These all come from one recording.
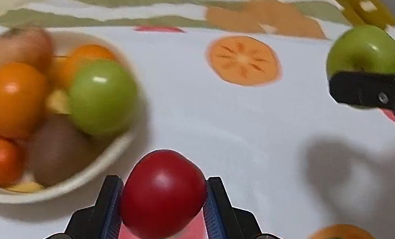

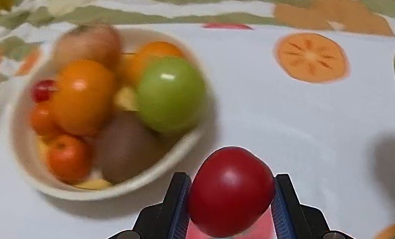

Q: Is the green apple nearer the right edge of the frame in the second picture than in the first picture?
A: yes
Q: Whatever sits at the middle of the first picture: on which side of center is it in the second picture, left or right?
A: right
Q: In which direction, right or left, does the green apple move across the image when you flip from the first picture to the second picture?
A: right
